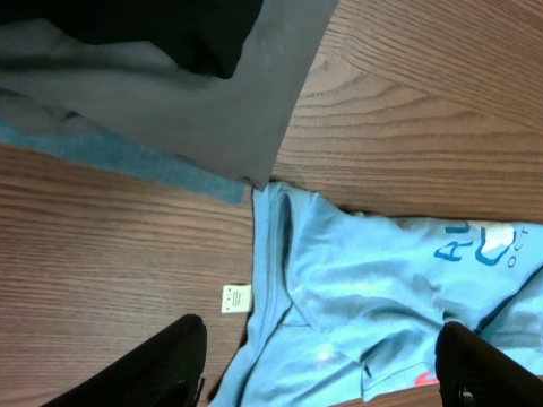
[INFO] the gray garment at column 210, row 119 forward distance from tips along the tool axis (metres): 0.12
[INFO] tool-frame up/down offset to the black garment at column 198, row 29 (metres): 0.07 up
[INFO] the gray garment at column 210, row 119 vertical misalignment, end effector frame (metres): 0.03 up
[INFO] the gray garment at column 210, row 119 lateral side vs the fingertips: left
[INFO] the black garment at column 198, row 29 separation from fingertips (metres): 0.13
